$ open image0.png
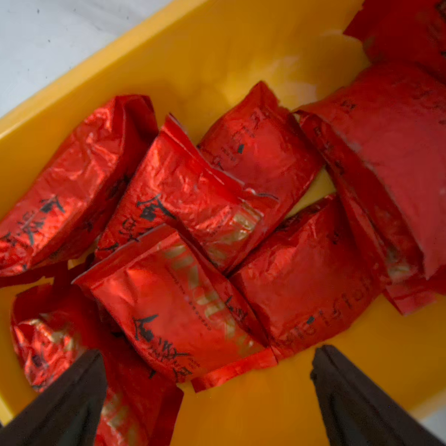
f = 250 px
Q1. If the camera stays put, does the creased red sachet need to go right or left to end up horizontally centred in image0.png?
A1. right

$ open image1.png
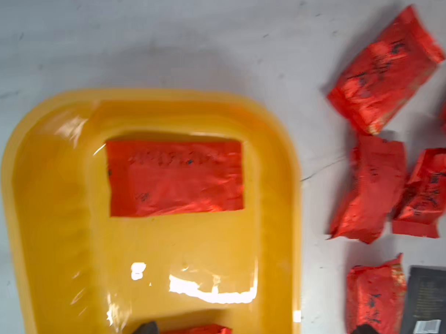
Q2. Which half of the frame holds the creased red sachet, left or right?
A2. right

